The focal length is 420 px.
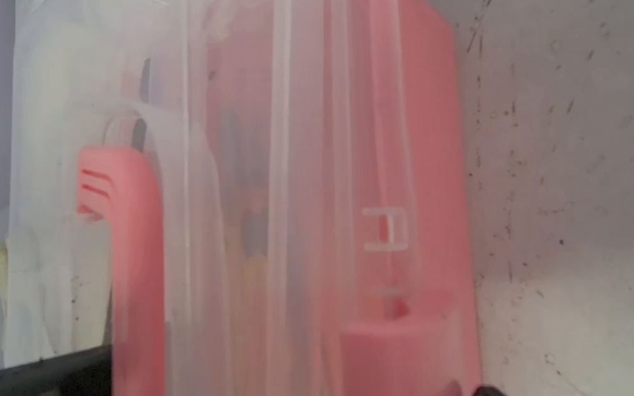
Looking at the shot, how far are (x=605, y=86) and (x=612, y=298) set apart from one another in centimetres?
6.6

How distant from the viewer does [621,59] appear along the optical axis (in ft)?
0.497

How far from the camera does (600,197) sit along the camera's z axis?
0.154 metres

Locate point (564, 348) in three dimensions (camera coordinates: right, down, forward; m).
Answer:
(0.084, 0.048, 0.160)

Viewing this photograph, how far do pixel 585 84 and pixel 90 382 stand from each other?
0.182 m

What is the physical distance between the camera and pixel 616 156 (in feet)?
0.499

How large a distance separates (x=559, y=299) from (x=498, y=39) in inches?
3.67

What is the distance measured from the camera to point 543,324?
16.3cm

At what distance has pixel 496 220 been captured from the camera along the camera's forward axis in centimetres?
17.3

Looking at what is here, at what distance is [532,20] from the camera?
16.7 centimetres

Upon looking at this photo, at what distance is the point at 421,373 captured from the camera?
8.5 centimetres

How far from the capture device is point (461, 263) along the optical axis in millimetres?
167

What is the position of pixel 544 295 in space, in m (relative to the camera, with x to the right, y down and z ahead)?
(0.080, 0.032, 0.164)

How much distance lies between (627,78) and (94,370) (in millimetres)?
186

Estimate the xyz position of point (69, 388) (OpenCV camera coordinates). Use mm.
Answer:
(-67, 48, 107)

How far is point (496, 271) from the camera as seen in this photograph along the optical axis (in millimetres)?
173

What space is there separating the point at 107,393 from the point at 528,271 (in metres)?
0.147

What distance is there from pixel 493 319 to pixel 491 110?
0.075 m
